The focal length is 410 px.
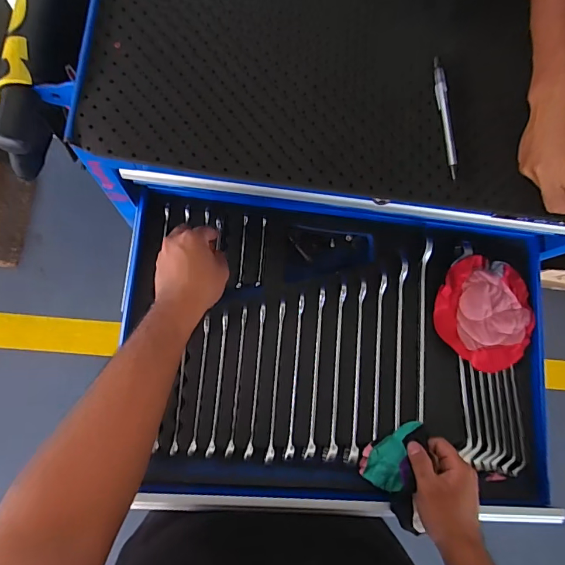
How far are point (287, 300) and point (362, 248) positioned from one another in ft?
0.484

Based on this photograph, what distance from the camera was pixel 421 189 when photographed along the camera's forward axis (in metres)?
0.455

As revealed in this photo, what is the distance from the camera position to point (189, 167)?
42.7cm

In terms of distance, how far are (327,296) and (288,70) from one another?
28.5 centimetres

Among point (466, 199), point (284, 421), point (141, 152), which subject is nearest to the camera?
point (141, 152)

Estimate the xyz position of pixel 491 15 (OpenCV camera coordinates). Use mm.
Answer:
(255, -326, 502)

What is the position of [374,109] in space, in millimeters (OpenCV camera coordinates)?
(105, -199, 473)

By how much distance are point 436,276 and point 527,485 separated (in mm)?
318

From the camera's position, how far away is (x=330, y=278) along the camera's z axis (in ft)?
1.870

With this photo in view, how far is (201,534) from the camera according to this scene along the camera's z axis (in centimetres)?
43.5

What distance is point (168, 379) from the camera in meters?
0.408

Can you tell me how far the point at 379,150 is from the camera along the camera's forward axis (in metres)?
0.460

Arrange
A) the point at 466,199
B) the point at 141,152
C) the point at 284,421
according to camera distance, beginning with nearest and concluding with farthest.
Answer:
the point at 141,152
the point at 466,199
the point at 284,421

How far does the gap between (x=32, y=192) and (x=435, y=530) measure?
146.1cm

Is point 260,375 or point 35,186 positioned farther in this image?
point 35,186

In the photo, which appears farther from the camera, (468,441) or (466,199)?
(468,441)

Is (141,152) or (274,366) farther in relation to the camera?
(274,366)

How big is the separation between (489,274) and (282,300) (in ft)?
1.014

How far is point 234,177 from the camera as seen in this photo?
1.419ft

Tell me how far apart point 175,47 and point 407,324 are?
45.5 centimetres

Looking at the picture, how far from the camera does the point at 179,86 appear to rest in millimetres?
444

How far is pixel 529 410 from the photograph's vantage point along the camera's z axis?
1.942ft

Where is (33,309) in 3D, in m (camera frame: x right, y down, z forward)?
(-0.796, 0.085, 1.322)
